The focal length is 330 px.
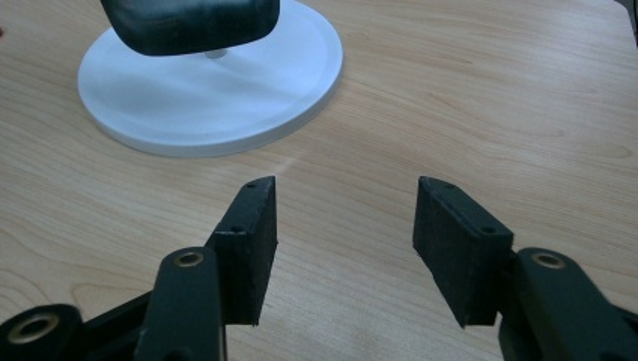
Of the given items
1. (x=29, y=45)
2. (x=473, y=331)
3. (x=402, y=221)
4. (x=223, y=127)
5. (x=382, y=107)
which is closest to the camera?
(x=473, y=331)

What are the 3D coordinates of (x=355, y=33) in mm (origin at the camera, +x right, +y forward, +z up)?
(35, 304, 136)

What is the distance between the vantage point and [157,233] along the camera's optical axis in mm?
183

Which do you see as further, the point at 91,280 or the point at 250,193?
the point at 91,280

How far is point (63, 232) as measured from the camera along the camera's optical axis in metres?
0.182

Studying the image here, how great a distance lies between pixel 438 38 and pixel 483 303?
285 mm

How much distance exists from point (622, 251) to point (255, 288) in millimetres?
209

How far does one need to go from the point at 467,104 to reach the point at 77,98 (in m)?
0.298

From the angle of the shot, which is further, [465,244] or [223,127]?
[223,127]

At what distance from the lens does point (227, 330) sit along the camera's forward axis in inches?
6.04

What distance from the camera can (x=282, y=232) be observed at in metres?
0.184

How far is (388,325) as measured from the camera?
156 mm

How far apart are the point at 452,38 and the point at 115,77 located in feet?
0.946

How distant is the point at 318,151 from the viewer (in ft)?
0.720

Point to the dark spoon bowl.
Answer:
(187,23)

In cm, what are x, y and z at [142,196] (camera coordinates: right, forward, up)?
(-10.6, 19.7, -1.0)

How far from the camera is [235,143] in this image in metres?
0.213

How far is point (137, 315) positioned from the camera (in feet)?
0.215
